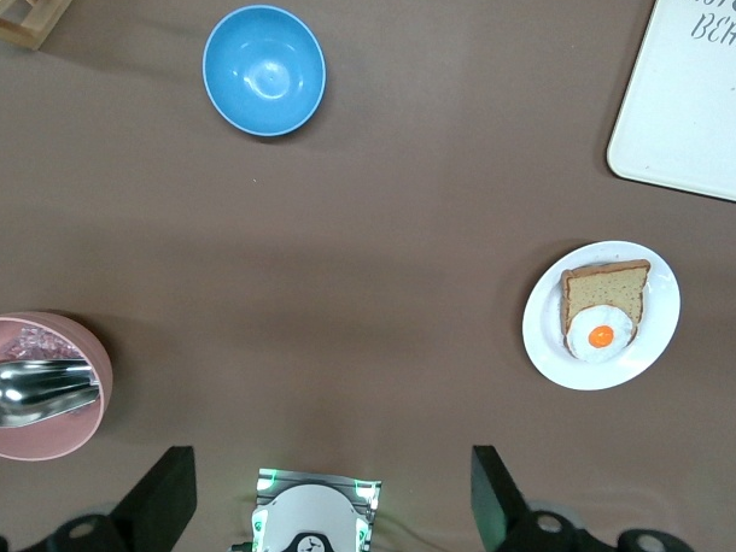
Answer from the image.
Okay, pixel (x=456, y=512) versus the pink bowl at (x=47, y=428): which one's closer to the camera?
[A] pixel (x=456, y=512)
[B] the pink bowl at (x=47, y=428)
B
How far does pixel (x=663, y=89) sit from pixel (x=456, y=512)?
[A] 1432 mm
[B] 695 mm
B
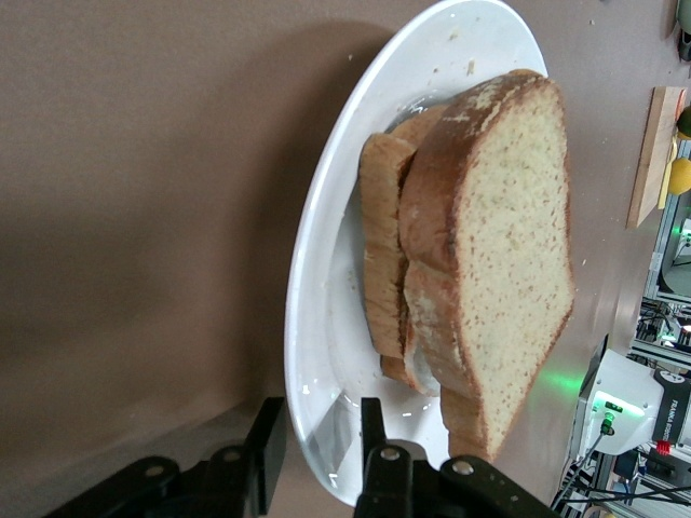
Okay, pixel (x=140, y=409) versus pixel (x=582, y=253): which one's closer to the camera?
[A] pixel (x=140, y=409)
[B] pixel (x=582, y=253)
A
How far does pixel (x=140, y=409) sit from the white plate at (x=324, y=324)?
[A] 133 mm
[B] 61 mm
[C] 288 mm
B
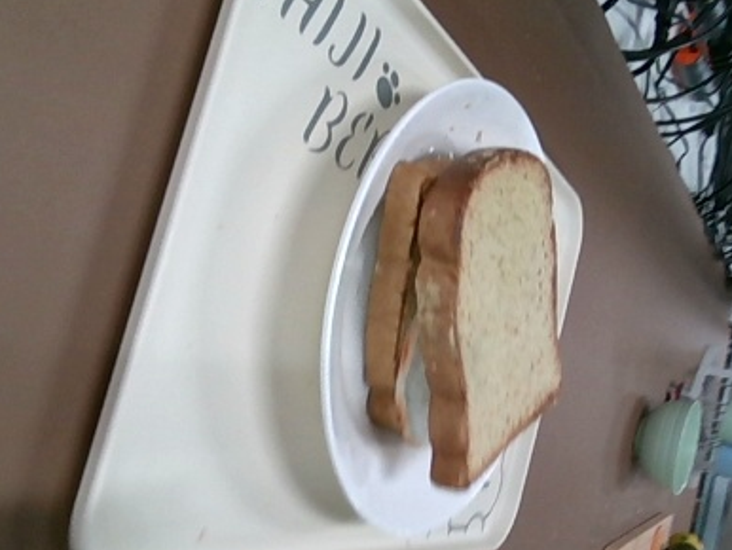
Okay, the plate at (x=351, y=355) versus the tray at (x=203, y=408): which one's closer to the camera?
[A] the plate
[B] the tray
B
How far does the plate at (x=351, y=355) sit from the tray at (x=203, y=408)?
[A] 97 mm
[B] 47 mm
[C] 198 mm
A
